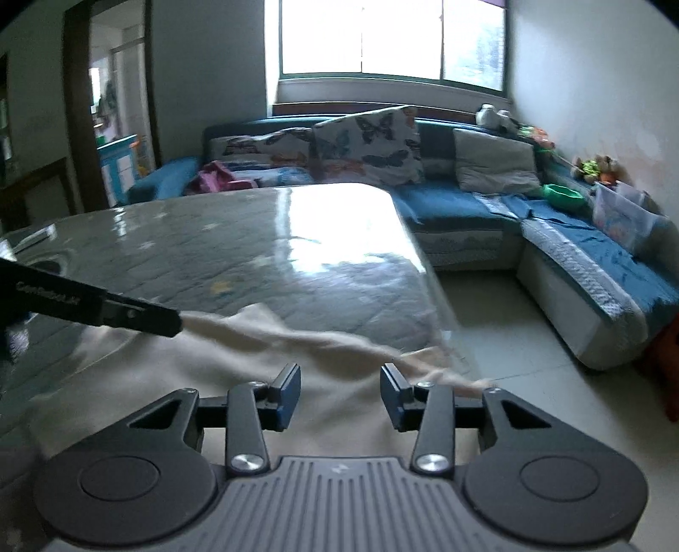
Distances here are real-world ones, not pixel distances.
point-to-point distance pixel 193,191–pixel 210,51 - 3.3 feet
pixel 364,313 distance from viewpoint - 0.9 feet
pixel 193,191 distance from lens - 4.5 feet
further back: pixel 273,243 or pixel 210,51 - pixel 210,51
